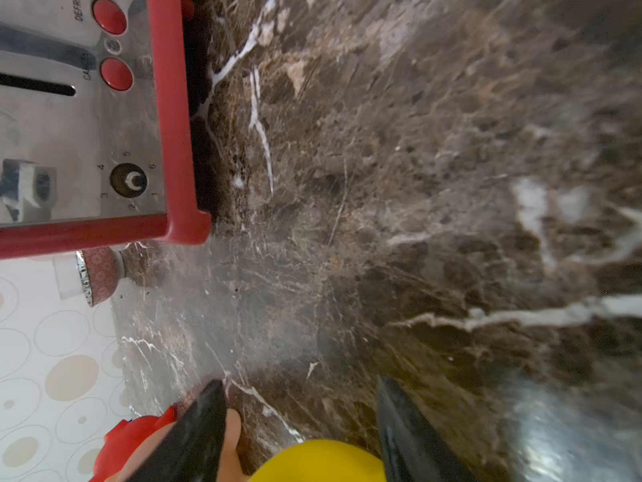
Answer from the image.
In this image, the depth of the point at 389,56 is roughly 4.3 in.
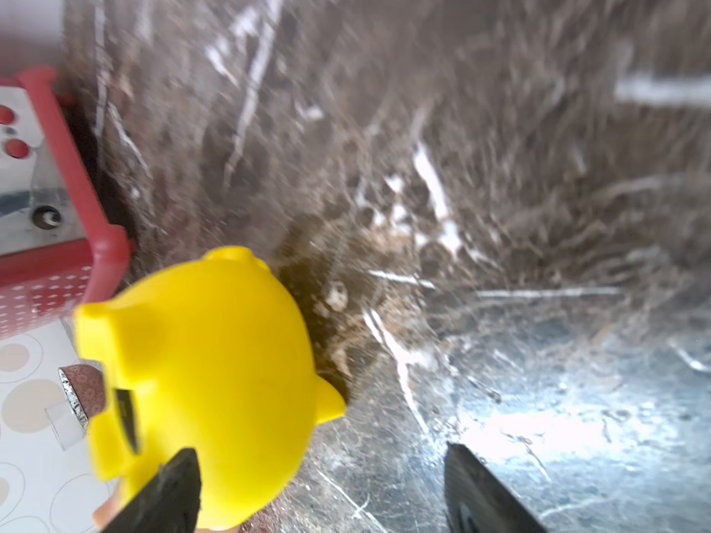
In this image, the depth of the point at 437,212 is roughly 5.1 in.
